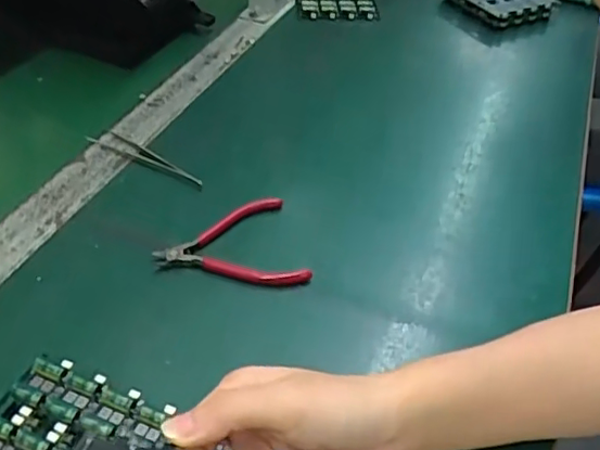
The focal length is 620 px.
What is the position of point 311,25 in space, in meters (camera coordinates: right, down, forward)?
(0.016, -0.262, 0.814)

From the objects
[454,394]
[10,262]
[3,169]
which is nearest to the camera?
[454,394]

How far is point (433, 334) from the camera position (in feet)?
1.429

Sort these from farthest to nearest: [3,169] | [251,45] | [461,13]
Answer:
[461,13]
[251,45]
[3,169]

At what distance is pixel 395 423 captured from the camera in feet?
1.009

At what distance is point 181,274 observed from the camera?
1.572 feet

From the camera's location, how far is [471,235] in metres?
0.537

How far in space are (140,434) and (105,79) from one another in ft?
1.638

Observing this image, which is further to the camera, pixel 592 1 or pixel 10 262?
pixel 592 1

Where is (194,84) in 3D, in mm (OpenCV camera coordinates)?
(-116, -155, 687)

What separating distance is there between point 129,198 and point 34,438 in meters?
0.237

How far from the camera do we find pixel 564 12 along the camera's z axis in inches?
32.96

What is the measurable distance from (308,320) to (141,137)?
27.2 cm

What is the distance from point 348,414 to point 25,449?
0.619ft

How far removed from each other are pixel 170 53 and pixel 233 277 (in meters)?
0.400

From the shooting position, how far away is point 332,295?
0.466 metres

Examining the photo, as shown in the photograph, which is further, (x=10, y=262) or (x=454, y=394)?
(x=10, y=262)

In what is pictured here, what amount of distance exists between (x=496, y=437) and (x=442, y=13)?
0.637 m

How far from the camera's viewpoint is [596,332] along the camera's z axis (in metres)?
0.379

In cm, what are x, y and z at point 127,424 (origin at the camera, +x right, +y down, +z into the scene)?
(-10.1, 11.7, 37.0)

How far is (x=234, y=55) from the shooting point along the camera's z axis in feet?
2.449

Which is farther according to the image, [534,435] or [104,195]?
[104,195]

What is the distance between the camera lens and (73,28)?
30.44 inches
